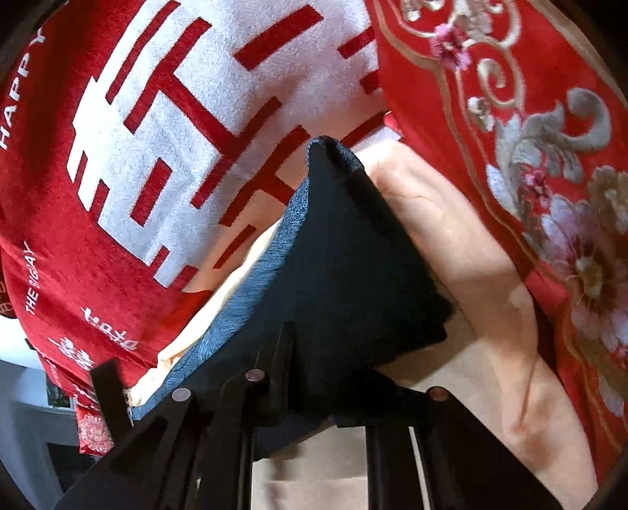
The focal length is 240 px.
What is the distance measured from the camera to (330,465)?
146 millimetres

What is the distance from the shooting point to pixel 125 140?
0.488 ft

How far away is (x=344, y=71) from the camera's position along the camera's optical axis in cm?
14.9

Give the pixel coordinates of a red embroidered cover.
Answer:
[550,177]

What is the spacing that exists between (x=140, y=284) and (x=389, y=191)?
316 mm

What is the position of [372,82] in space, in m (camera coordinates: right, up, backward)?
(0.056, 0.163, -0.162)

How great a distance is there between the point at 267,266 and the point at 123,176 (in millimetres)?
174

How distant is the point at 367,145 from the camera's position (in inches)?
8.20

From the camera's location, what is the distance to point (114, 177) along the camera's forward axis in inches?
6.66

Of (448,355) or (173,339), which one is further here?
(173,339)

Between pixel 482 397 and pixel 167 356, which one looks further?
pixel 167 356

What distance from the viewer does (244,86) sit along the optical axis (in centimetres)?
14.2

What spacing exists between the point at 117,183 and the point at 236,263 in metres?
0.18

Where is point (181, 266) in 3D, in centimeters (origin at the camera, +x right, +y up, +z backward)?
(-15.3, 0.1, -26.1)

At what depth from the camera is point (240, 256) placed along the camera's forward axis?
286 millimetres

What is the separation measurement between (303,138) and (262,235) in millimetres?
115

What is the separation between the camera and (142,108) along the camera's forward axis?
13.4cm

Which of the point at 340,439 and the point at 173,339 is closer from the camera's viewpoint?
the point at 340,439
